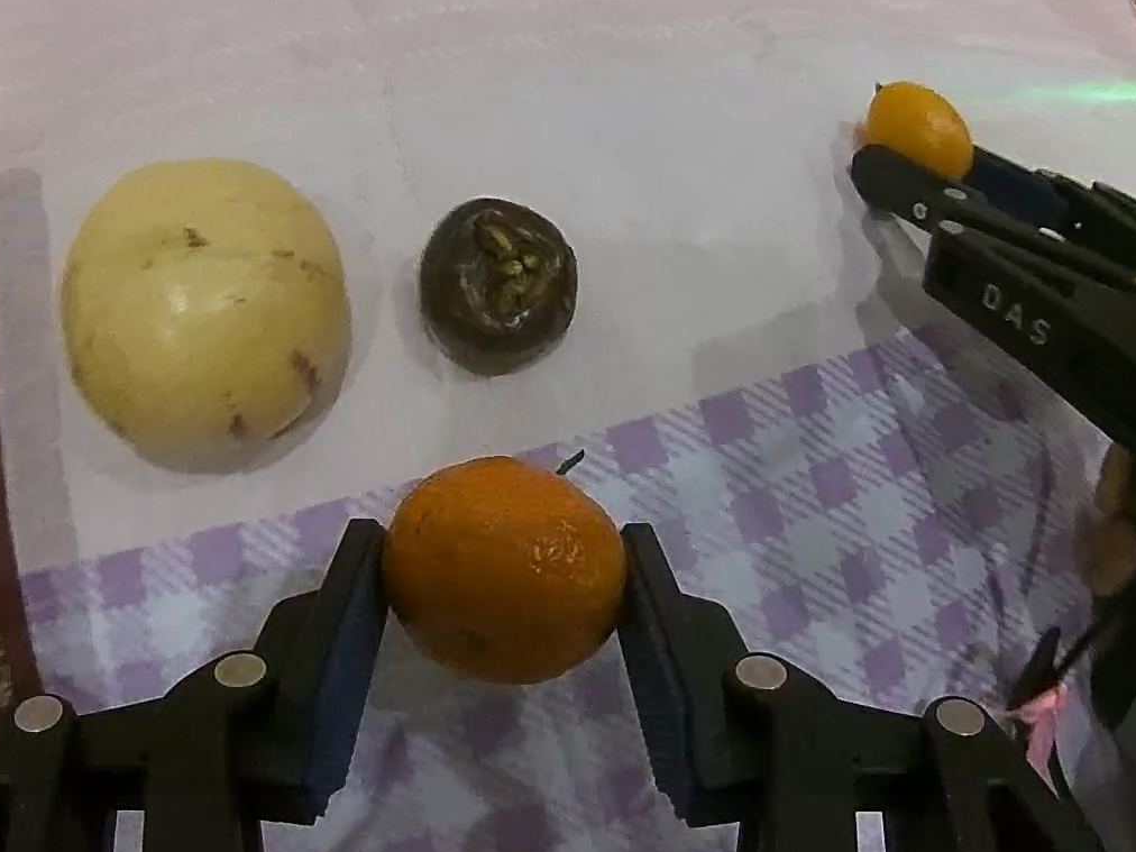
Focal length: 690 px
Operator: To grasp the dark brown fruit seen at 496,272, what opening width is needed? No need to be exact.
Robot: 36 mm
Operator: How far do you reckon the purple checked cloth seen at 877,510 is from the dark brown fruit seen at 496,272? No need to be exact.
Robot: 116 mm
